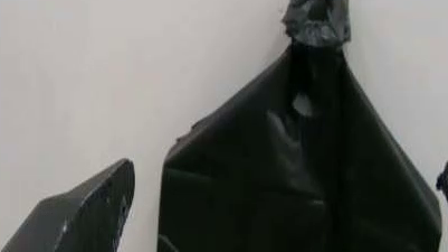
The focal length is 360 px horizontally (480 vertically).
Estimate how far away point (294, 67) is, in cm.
38.6
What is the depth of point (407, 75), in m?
0.378
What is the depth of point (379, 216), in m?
0.360
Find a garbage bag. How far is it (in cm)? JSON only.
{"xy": [299, 218], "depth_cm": 39.1}
